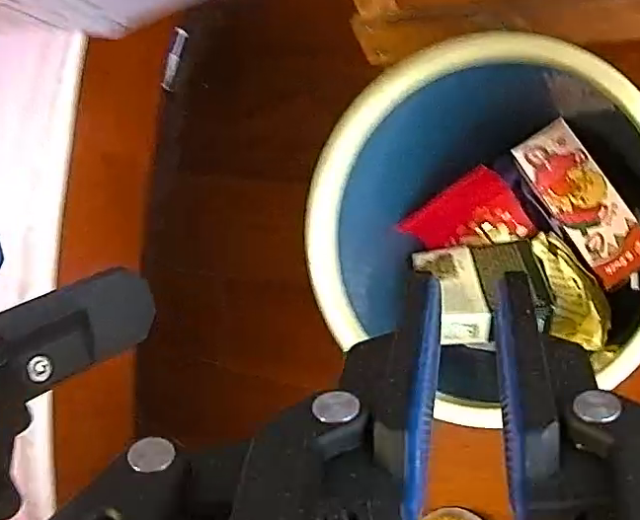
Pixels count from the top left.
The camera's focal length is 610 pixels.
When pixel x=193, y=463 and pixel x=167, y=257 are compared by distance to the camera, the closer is pixel x=193, y=463.
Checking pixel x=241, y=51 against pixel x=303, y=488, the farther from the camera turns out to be pixel x=241, y=51.
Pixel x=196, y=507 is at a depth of 2.9 inches.
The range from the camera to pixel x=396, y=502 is 2.9 inches.
